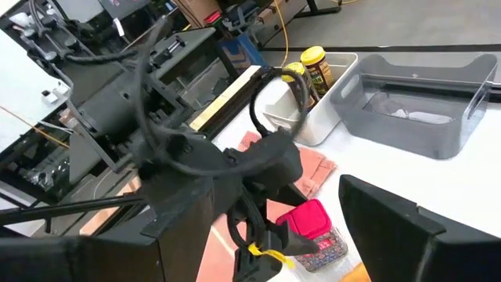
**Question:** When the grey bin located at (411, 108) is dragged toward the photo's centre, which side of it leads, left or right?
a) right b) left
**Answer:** b) left

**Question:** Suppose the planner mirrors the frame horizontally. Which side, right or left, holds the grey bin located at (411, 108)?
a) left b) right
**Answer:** a) left

